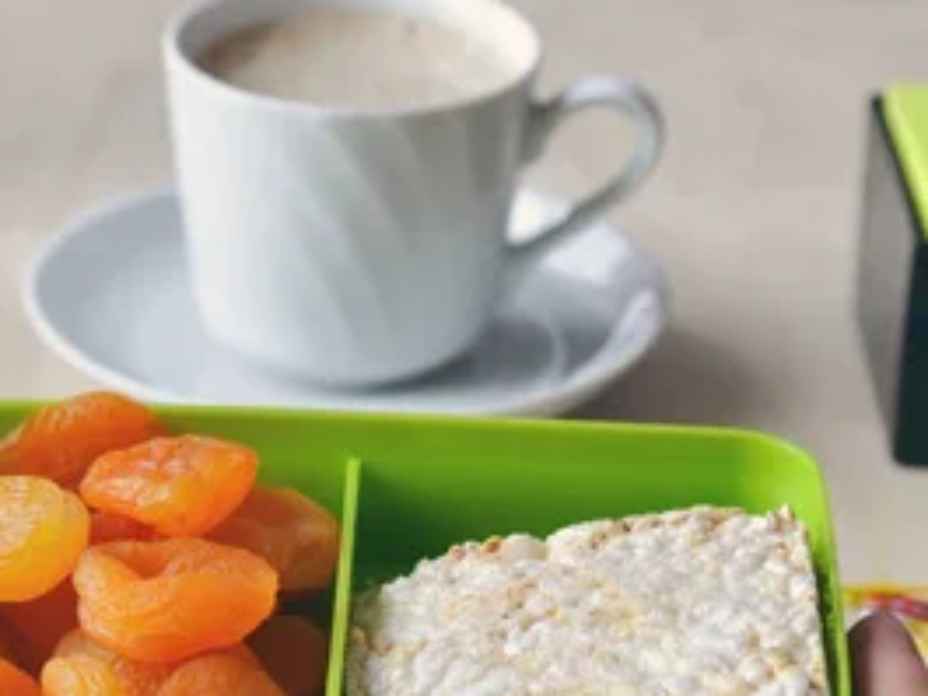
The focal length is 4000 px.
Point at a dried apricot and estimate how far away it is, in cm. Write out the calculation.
Location: (173, 596)
Edges: (78, 599), (274, 592)
Size in pixels = √((274 − 78)² + (599 − 592)²) = 196 px
Real size ≈ 3.4 cm
Distance from the camera = focal length × real size / size in pixels = 4000 × 3.4 / 196 = 69.4 cm
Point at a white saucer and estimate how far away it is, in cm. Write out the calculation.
Location: (173, 358)
Edges: (26, 302), (656, 337)
Size in pixels = √((656 − 26)² + (337 − 302)²) = 631 px
Real size ≈ 15.2 cm
Distance from the camera = focal length × real size / size in pixels = 4000 × 15.2 / 631 = 96.4 cm
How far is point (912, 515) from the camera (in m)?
0.890
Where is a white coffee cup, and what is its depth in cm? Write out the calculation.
Location: (369, 187)
Edges: (187, 236), (660, 113)
Size in pixels = √((660 − 187)² + (236 − 113)²) = 489 px
Real size ≈ 11.1 cm
Distance from the camera = focal length × real size / size in pixels = 4000 × 11.1 / 489 = 90.8 cm
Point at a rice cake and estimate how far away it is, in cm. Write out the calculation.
Location: (600, 638)
Edges: (348, 655), (821, 620)
Size in pixels = √((821 − 348)² + (655 − 620)²) = 474 px
Real size ≈ 8.2 cm
Distance from the camera = focal length × real size / size in pixels = 4000 × 8.2 / 474 = 69.2 cm
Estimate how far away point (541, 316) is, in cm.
97.2
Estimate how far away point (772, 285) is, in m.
1.004
